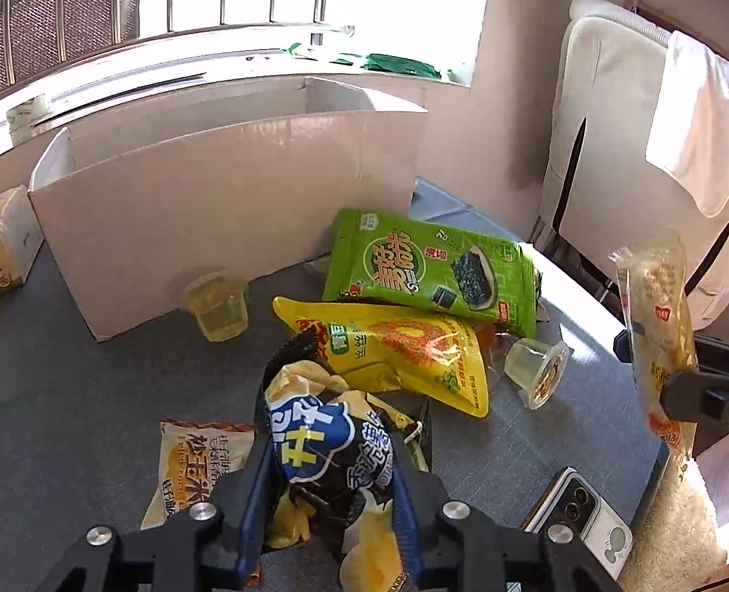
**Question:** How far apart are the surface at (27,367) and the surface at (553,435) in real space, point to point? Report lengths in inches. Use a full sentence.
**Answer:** A straight line from the surface at (27,367) to the surface at (553,435) would be 14.5 inches long.

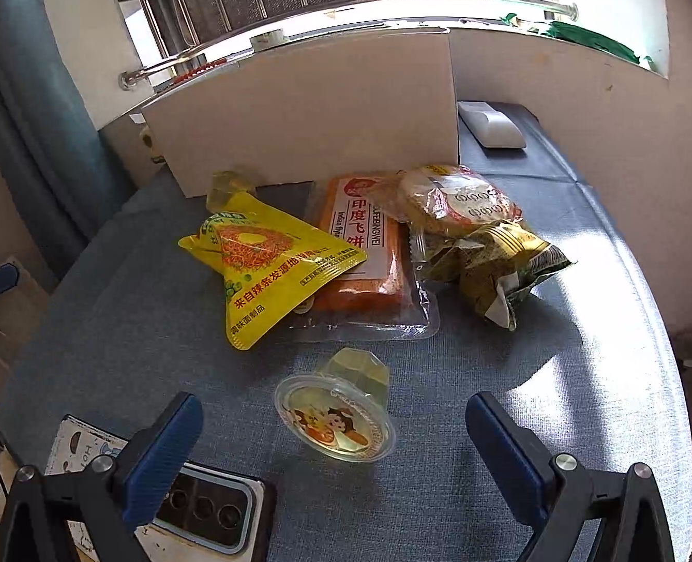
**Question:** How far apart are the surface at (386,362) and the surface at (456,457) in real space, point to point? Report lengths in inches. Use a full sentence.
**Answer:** A straight line from the surface at (386,362) to the surface at (456,457) would be 2.2 inches long.

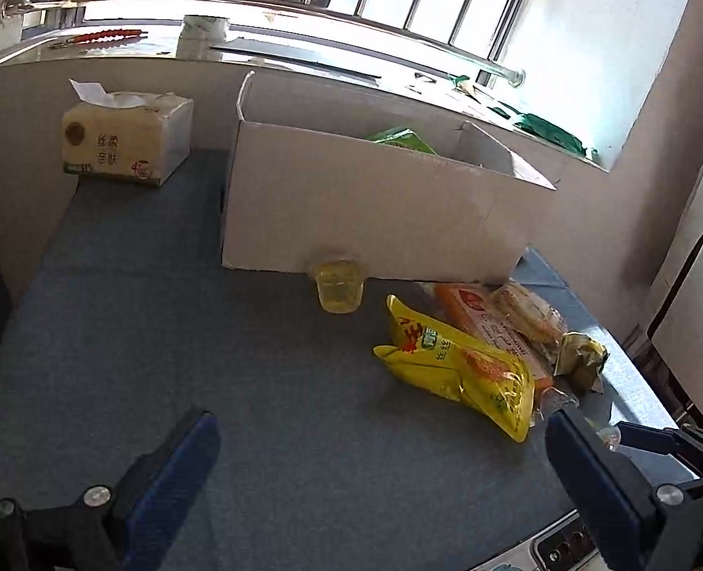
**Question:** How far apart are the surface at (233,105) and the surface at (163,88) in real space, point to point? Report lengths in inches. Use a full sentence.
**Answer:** A straight line from the surface at (233,105) to the surface at (163,88) would be 3.8 inches long.

